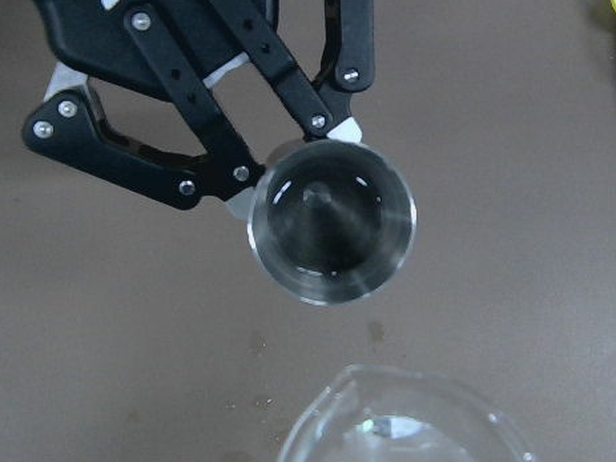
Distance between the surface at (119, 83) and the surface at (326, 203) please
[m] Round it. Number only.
0.08
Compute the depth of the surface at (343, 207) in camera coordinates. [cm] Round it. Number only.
18
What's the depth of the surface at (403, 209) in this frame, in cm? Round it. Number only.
17
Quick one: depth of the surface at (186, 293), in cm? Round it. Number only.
39
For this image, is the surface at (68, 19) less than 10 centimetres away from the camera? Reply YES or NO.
NO
